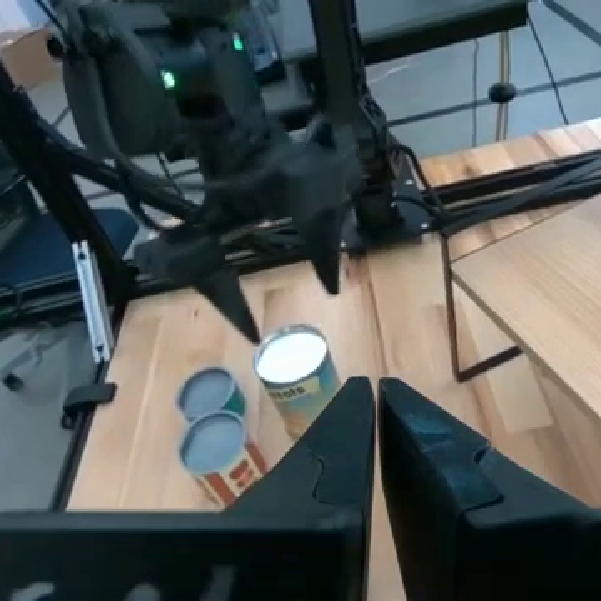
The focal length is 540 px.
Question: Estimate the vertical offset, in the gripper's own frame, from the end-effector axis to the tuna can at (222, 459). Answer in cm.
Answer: Move 23.4 cm down.

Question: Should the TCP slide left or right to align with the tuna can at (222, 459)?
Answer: Left, that's it.

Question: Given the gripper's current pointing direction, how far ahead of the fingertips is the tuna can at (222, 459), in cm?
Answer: Close to 29.2 cm.

